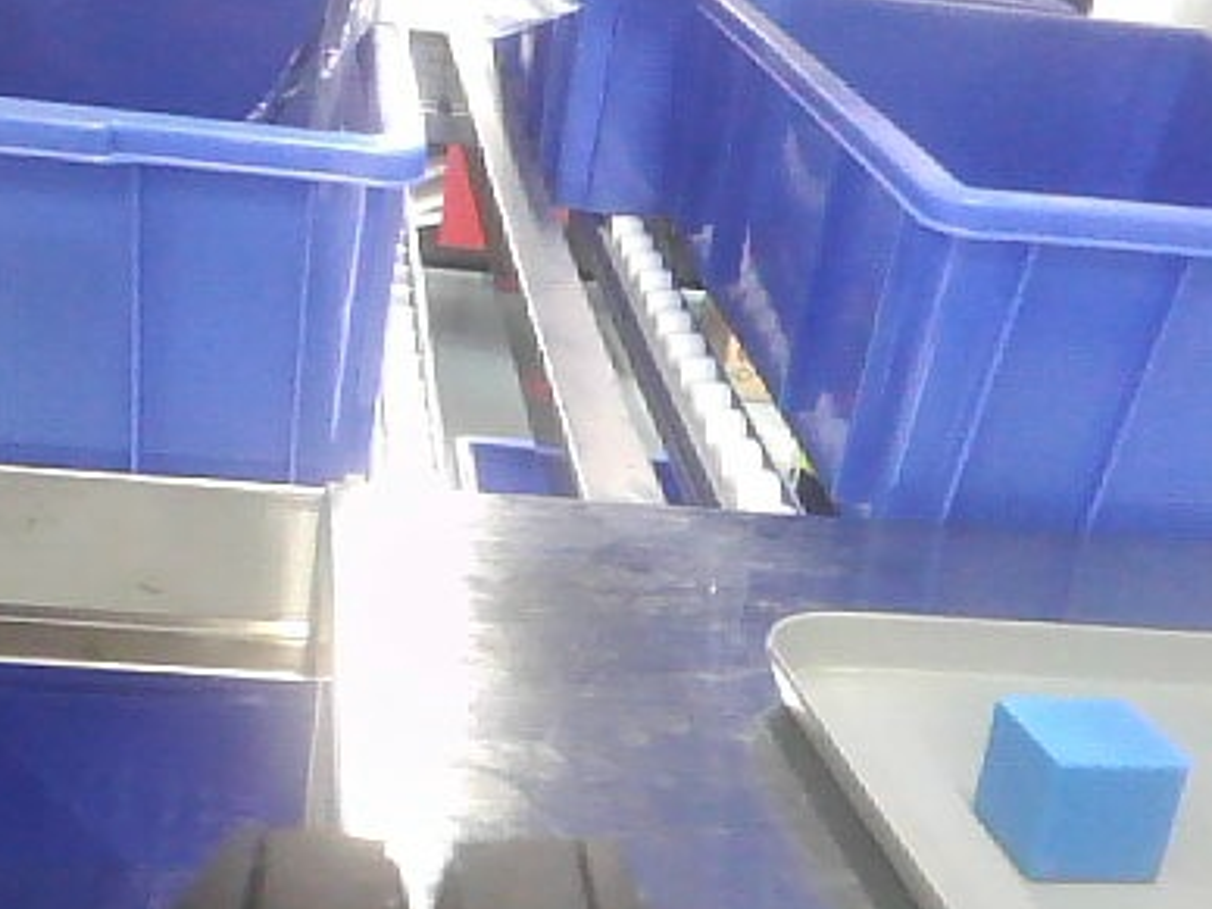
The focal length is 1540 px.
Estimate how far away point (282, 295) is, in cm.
59.3
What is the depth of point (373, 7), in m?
0.759
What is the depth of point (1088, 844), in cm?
38.9
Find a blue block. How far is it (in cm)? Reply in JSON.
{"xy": [1082, 776], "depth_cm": 38.1}
